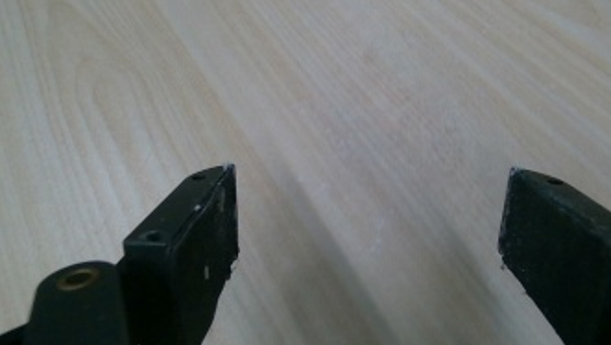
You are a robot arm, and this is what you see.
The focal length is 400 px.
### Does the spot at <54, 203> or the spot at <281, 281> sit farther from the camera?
the spot at <54, 203>

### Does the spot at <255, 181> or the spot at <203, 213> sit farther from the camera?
the spot at <255, 181>

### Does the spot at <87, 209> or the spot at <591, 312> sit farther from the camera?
the spot at <87, 209>

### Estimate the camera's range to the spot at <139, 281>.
around 6.7 cm

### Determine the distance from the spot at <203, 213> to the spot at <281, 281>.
around 5.3 cm

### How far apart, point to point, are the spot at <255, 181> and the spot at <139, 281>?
around 7.0 cm

